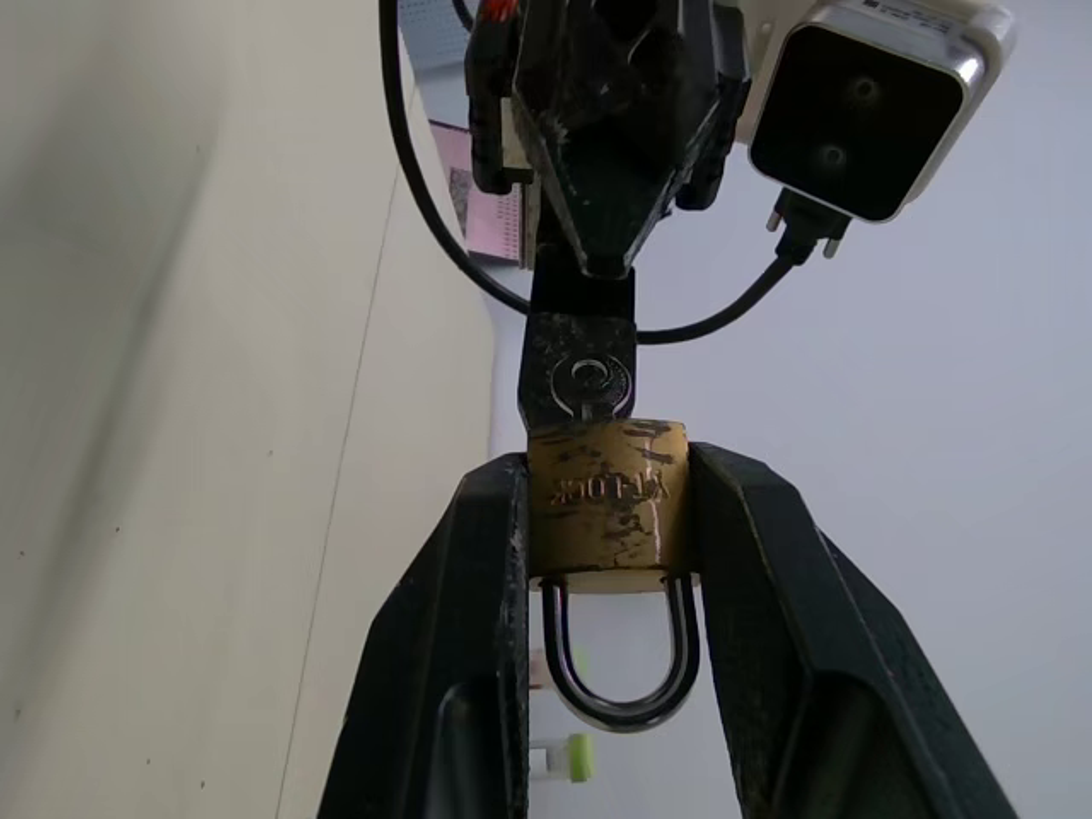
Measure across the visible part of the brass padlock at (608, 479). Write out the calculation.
Real span ≈ 2.1 cm
Edge pixels: (607, 422), (610, 570)
Span in pixels = √((610 − 607)² + (570 − 422)²) = 148 px
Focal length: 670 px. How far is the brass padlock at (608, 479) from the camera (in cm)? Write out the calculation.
Depth = focal length × real span ÷ span in pixels = 670 × 2.1 ÷ 148 = 9.5 cm
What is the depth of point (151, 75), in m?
0.267
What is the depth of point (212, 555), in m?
0.272
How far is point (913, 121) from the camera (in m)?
0.142
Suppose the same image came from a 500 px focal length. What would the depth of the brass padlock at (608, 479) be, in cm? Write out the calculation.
Depth = focal length × real span ÷ span in pixels = 500 × 2.1 ÷ 148 = 7.1 cm
